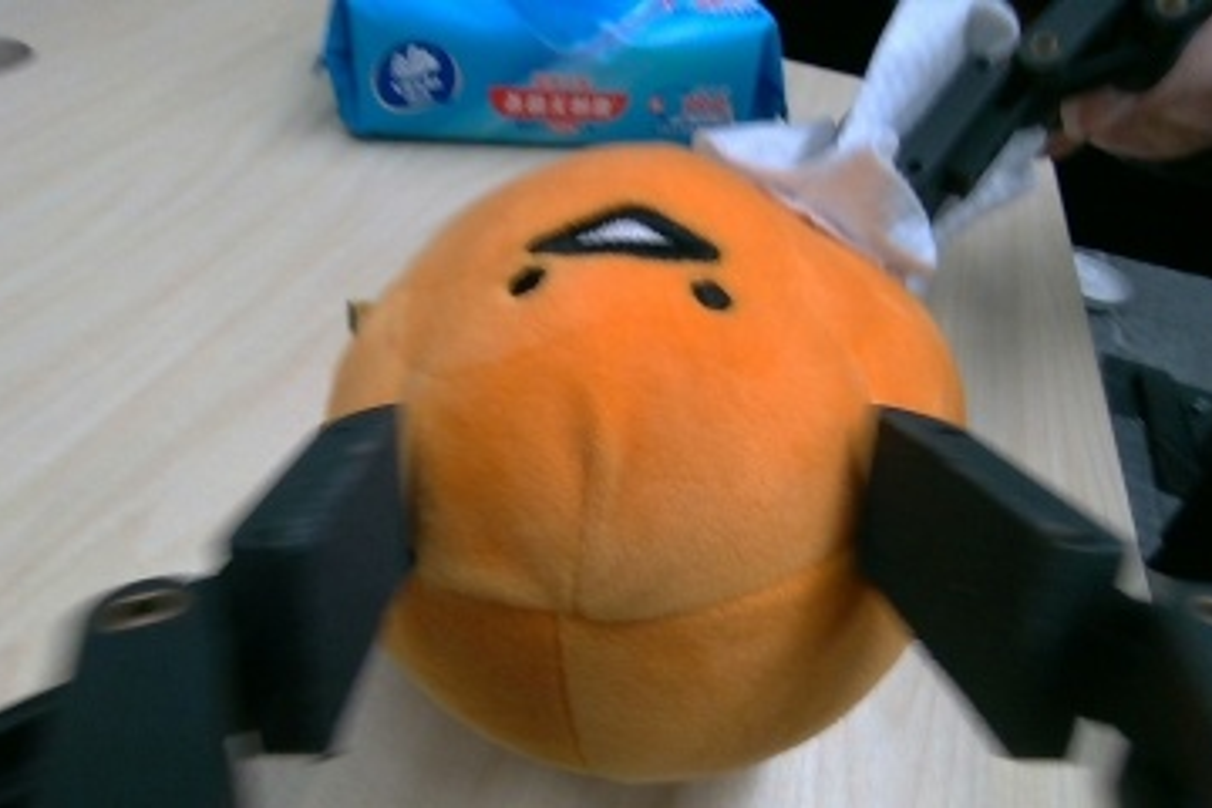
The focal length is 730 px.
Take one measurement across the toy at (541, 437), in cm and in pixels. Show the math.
Physical size ≈ 7.1 cm
Opposite edges: (336, 384), (851, 517)
Size in the image = √((851 − 336)² + (517 − 384)²) = 532 px
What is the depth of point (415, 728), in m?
0.157
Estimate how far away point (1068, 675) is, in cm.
6.6
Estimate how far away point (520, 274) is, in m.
0.096
